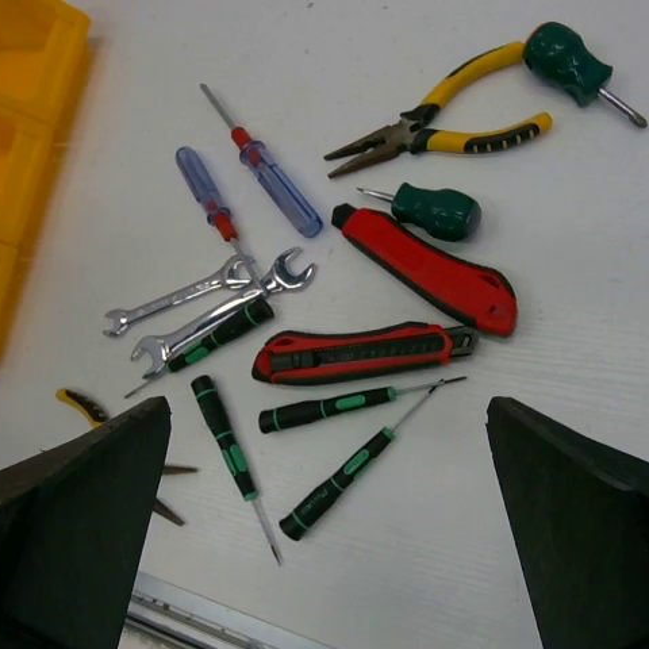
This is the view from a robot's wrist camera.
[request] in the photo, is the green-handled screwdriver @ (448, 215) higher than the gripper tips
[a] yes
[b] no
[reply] [a] yes
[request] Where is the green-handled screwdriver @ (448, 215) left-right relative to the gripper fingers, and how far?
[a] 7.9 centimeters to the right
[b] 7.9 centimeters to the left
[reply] [a] 7.9 centimeters to the right
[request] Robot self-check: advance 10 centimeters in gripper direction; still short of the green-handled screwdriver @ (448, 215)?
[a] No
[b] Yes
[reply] [b] Yes
